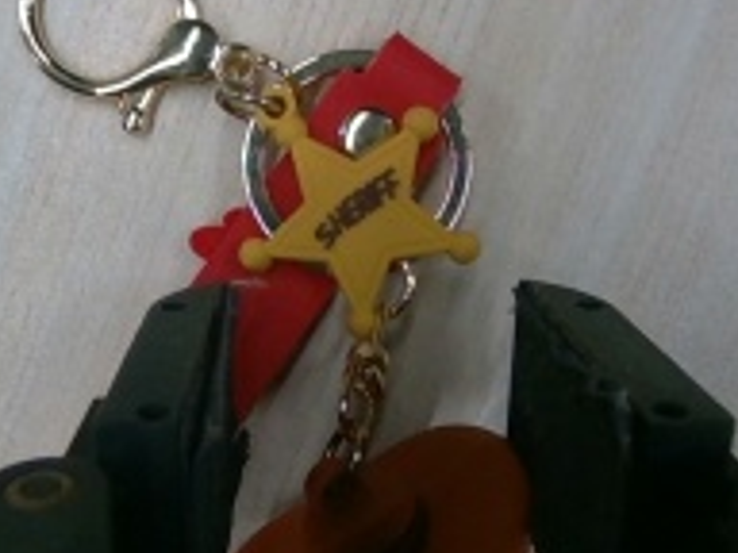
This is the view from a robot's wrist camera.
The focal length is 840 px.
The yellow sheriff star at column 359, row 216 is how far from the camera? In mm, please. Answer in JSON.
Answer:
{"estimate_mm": 104}
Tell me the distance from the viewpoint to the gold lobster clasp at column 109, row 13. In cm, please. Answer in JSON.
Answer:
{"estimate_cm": 11.1}
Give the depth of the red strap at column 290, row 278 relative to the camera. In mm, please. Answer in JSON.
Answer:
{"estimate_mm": 108}
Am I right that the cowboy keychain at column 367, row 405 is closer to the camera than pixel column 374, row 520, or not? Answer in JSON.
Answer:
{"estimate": false}
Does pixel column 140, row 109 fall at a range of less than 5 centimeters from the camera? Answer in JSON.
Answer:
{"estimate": false}
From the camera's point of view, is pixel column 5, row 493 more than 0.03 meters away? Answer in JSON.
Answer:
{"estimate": true}
